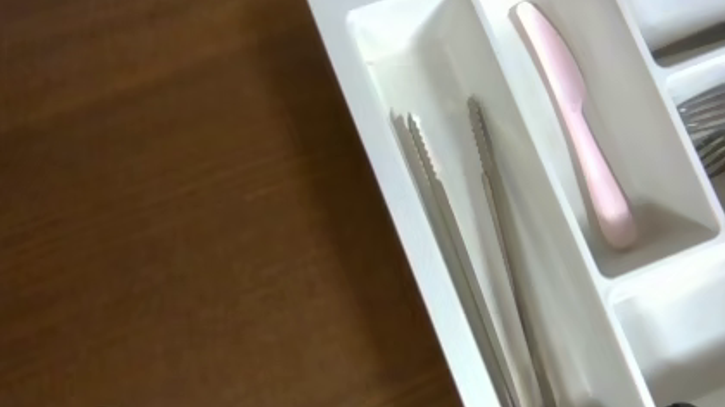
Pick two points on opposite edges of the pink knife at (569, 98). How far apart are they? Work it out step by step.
Real size ≈ 17.3 cm
Edge pixels: (531, 2), (628, 246)
Apparent size = √((628 − 531)² + (246 − 2)²) = 263 px
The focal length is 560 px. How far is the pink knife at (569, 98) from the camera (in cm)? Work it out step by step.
Depth = focal length × real size / apparent size = 560 × 17.3 / 263 = 36.8 cm
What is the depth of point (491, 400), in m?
0.296
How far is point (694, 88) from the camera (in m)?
0.360
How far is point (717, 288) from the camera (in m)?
0.357
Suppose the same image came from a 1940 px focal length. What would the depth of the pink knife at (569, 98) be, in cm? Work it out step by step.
Depth = focal length × real size / apparent size = 1940 × 17.3 / 263 = 127.6 cm
